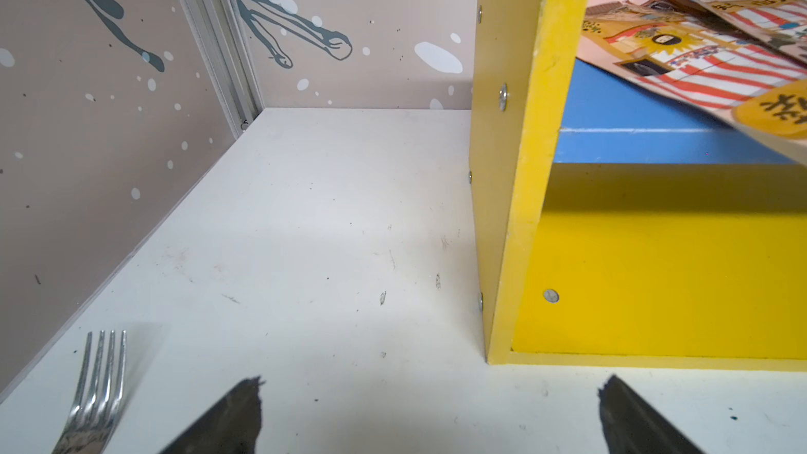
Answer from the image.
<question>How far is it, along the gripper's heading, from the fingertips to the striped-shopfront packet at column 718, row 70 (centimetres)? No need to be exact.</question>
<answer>Around 8 cm to go.</answer>
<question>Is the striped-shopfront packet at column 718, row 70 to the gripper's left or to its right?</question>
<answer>Should be right.</answer>
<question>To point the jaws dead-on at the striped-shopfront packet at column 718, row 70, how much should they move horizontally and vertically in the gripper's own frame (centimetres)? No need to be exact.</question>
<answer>Go 11 cm to the right and 7 cm up.</answer>
